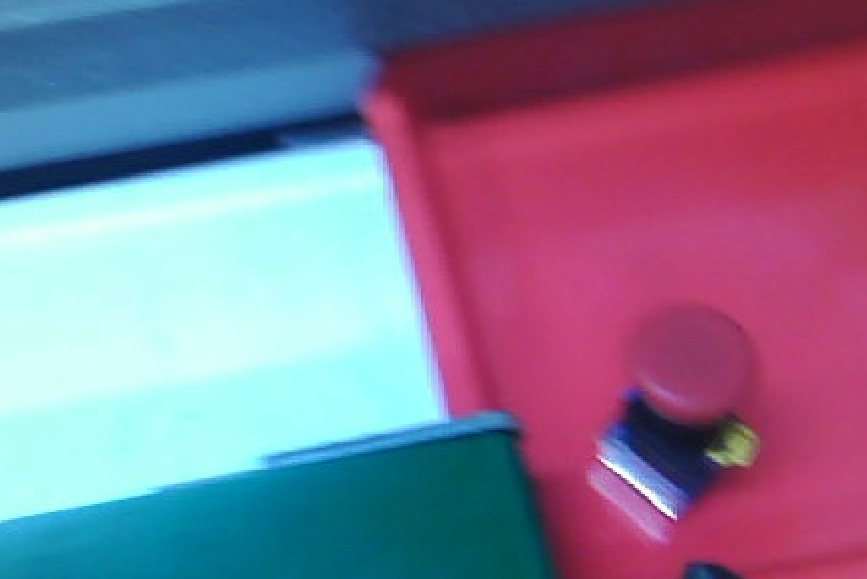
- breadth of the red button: 35 mm
